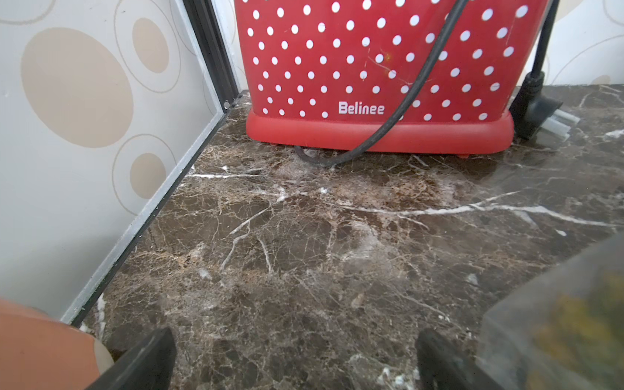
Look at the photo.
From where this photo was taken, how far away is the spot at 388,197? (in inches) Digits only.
9.5

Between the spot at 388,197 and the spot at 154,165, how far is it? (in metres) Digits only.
0.307

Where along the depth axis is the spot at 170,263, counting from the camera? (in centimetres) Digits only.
21.4

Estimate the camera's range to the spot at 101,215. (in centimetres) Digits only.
26.2

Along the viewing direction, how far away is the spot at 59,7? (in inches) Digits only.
8.4

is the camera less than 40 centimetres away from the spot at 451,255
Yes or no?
Yes.

